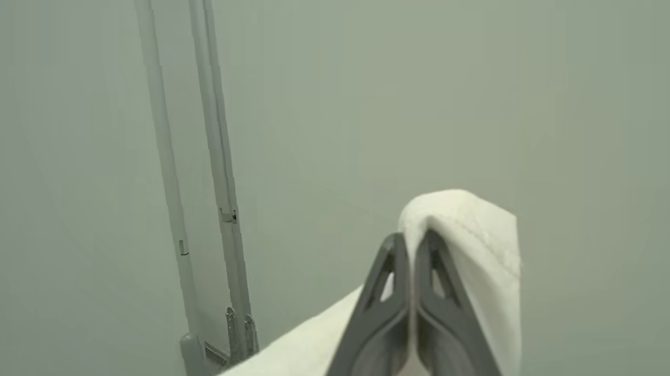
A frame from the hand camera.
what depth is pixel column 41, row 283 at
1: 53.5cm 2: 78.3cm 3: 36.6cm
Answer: 2
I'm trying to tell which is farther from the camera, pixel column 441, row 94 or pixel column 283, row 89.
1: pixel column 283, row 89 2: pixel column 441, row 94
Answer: 1
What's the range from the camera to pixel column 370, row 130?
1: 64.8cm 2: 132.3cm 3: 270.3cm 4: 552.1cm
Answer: 1
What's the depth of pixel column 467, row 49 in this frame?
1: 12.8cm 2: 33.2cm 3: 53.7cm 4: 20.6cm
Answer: 3
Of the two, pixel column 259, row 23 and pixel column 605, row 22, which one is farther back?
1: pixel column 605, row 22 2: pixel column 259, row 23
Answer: 2
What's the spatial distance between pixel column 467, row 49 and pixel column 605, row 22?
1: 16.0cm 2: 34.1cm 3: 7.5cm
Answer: 1
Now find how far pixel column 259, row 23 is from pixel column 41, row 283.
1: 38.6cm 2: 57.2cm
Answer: 2
